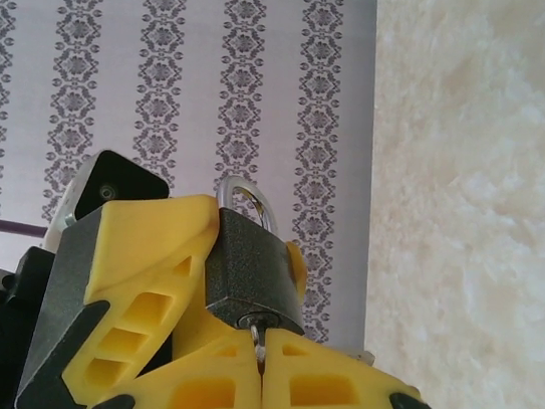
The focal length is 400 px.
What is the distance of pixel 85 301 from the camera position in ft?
0.308

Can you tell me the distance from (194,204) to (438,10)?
430 mm

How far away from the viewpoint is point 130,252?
3.95 inches

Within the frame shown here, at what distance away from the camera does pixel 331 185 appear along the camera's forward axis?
26.45 inches

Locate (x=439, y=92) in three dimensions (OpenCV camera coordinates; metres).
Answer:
(0.175, -0.117, 0.419)

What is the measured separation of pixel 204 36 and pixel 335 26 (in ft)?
0.743

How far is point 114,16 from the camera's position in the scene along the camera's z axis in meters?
0.636

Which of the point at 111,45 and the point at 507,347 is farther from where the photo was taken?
the point at 111,45

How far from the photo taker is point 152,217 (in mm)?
107

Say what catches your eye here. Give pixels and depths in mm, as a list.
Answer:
- patterned wall [36, 77]: 616 mm
- slim silver metal key [256, 343]: 83 mm

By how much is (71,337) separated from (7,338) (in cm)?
4.7

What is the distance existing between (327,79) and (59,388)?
0.650 metres

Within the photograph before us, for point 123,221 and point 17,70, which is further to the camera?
point 17,70

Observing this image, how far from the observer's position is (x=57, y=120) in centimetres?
61.9

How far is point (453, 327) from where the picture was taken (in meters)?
0.370

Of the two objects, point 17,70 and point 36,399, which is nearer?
point 36,399

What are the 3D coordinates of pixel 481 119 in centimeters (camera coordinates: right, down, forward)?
(18.1, -7.4, 34.7)

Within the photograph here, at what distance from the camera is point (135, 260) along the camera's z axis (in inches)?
3.87
